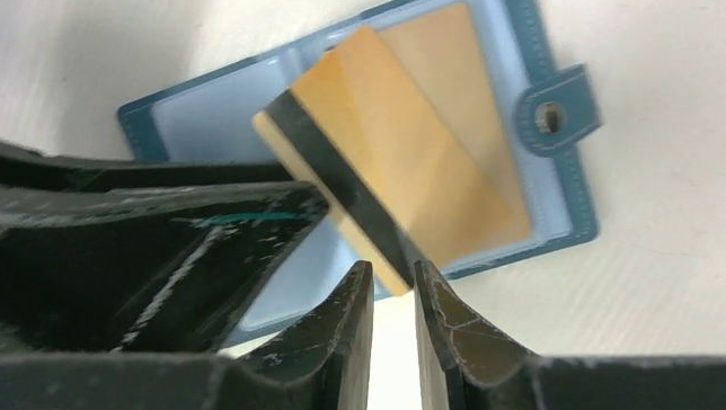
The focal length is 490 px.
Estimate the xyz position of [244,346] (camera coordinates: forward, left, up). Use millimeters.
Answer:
(207, 49, -59)

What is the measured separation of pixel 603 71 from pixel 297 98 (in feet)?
0.36

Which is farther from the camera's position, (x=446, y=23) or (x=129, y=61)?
(x=129, y=61)

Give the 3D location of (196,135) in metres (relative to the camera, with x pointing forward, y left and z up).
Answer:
(0.196, 0.064, 0.027)

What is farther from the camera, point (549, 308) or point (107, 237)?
point (549, 308)

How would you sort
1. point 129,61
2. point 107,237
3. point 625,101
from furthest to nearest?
point 129,61 → point 625,101 → point 107,237

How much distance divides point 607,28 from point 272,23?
0.393ft

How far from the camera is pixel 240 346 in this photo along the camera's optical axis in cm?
20.7

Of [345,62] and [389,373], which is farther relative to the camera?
[389,373]

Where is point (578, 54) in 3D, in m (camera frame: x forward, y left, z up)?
(0.168, -0.077, 0.053)

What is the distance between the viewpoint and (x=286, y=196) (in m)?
0.16

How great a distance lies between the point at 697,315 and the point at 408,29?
15.4 cm

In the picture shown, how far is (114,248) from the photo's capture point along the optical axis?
133 mm

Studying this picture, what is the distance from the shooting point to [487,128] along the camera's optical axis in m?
0.18

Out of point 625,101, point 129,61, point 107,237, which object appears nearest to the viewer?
point 107,237

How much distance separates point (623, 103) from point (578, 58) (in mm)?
23

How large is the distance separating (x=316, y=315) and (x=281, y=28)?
12.3cm

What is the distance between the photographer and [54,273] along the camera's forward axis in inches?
4.98

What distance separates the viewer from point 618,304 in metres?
0.18

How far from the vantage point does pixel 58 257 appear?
0.13 m

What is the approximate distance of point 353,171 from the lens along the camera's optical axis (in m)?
0.18

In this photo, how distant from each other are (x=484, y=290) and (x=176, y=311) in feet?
0.36

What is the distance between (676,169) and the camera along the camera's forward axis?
169 mm
